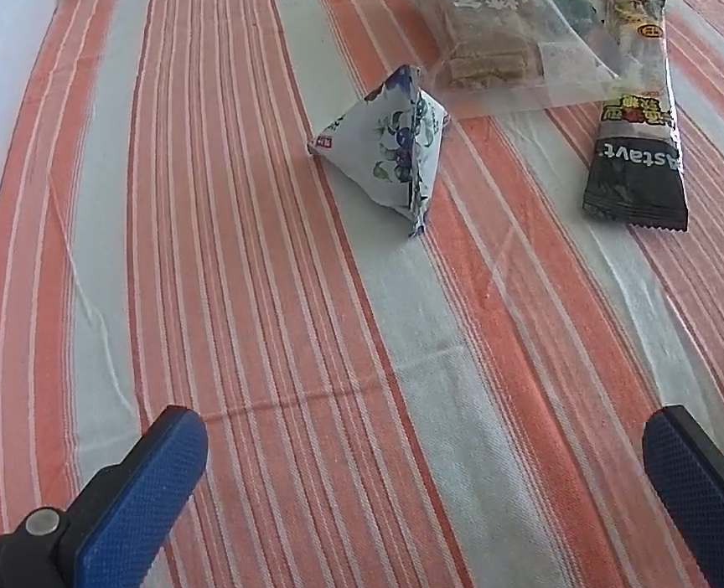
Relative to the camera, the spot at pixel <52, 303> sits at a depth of 0.176 metres.
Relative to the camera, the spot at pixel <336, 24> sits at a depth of 0.258 metres.
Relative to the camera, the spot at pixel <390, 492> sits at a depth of 0.142 metres.
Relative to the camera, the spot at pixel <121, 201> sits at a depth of 0.199 metres.
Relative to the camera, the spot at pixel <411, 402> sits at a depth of 0.155 metres.
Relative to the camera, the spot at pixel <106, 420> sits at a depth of 0.154 metres.
